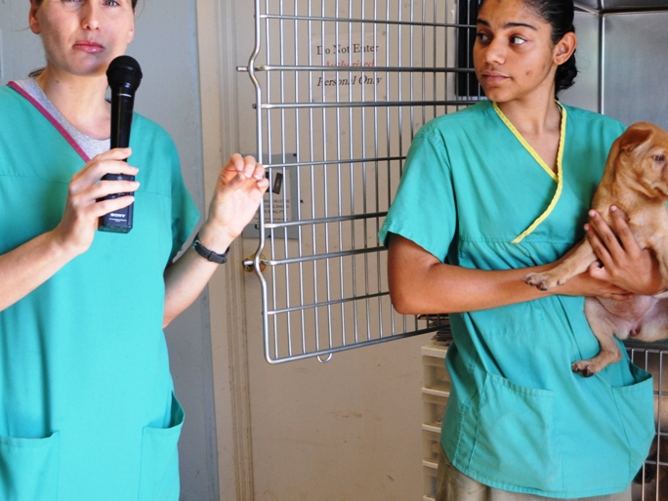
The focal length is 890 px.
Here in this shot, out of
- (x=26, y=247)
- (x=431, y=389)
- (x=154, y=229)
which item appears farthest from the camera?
(x=431, y=389)

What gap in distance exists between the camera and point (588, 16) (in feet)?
6.73

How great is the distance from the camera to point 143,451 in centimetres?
123

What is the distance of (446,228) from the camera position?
134 cm

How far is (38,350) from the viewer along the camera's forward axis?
3.79 ft

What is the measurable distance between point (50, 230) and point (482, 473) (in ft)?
2.28

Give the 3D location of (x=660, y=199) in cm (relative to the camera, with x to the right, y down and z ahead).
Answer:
(47, -7, 127)

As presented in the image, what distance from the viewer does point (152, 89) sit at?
9.54 ft

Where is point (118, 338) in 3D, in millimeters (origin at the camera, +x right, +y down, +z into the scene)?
(-284, 116, 1199)

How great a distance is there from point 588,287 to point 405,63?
1455 mm

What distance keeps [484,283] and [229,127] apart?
173cm

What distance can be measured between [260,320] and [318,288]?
0.27m

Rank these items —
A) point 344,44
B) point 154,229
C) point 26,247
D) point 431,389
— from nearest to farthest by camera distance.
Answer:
point 26,247, point 154,229, point 431,389, point 344,44

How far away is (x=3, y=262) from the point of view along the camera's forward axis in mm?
1067

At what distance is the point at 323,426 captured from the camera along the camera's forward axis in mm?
2907

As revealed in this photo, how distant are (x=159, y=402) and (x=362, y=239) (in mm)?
1575

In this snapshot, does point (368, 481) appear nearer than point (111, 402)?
No

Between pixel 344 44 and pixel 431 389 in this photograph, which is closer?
pixel 431 389

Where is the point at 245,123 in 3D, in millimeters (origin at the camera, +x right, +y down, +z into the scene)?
(-283, -408, 2891)

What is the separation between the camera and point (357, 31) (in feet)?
8.82

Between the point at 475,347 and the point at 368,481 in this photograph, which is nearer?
the point at 475,347

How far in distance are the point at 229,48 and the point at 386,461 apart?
1399 mm

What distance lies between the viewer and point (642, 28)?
2056mm
